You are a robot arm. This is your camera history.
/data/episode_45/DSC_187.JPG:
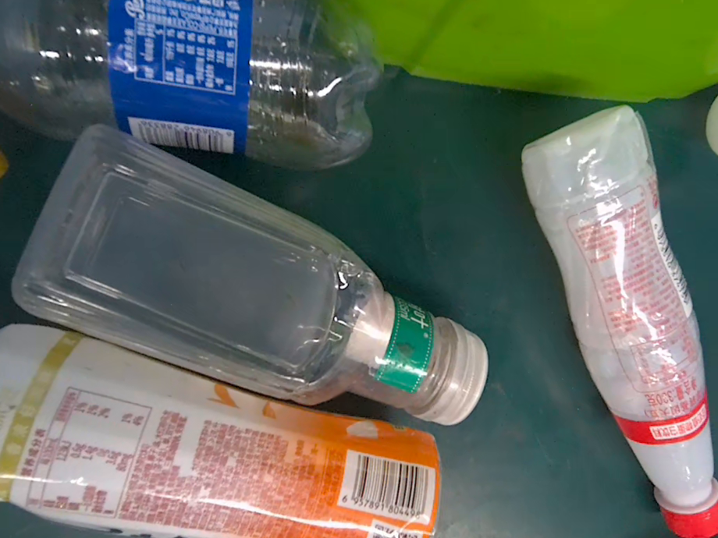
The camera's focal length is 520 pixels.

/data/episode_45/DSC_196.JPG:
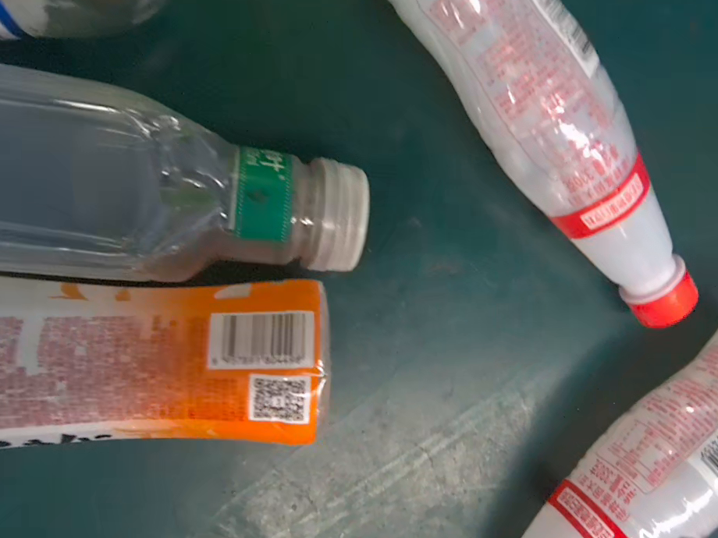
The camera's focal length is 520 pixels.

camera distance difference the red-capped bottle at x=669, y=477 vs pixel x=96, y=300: 3.2cm
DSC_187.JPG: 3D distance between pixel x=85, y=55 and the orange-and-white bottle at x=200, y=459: 11.9cm
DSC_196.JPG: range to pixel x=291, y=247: 19.2cm
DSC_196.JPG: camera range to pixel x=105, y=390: 16.9cm
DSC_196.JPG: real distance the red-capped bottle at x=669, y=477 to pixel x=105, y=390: 21.5cm
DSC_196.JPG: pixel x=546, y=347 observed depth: 24.6cm
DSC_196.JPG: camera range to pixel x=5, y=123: 15.9cm
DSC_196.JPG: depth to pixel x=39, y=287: 17.6cm
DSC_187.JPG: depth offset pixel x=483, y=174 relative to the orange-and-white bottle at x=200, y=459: 8.6cm
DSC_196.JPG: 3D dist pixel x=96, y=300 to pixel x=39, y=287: 1.8cm
